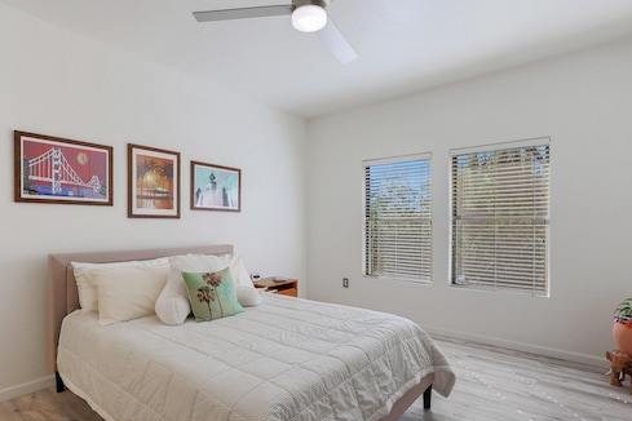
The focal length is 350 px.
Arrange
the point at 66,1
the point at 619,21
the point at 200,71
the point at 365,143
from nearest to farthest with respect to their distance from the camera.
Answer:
the point at 66,1 → the point at 619,21 → the point at 200,71 → the point at 365,143

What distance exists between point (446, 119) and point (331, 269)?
231 centimetres

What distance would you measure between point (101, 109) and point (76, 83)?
24 cm

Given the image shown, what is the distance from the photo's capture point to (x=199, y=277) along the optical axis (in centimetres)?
236

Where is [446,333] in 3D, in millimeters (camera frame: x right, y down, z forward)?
(1379, 1321, 3768)

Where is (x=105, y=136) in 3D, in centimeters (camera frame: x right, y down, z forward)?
(-177, -62, 282)

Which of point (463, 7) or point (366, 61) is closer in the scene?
point (463, 7)

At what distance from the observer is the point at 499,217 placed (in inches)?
139

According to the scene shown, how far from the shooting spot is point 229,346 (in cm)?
178

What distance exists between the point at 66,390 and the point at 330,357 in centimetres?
213

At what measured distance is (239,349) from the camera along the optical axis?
174cm

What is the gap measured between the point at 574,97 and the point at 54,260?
173 inches

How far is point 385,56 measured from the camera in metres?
3.11

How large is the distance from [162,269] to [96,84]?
1620 millimetres

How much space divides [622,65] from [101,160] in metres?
4.35

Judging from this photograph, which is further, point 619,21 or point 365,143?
point 365,143

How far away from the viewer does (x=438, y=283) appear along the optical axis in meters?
3.84

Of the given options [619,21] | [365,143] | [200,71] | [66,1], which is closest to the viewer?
[66,1]

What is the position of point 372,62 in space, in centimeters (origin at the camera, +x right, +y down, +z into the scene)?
(51, -136, 323)

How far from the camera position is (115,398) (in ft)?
5.56

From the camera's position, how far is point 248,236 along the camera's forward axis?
4090 millimetres

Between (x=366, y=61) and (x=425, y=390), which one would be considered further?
(x=366, y=61)

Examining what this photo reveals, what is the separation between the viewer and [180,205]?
3378 millimetres
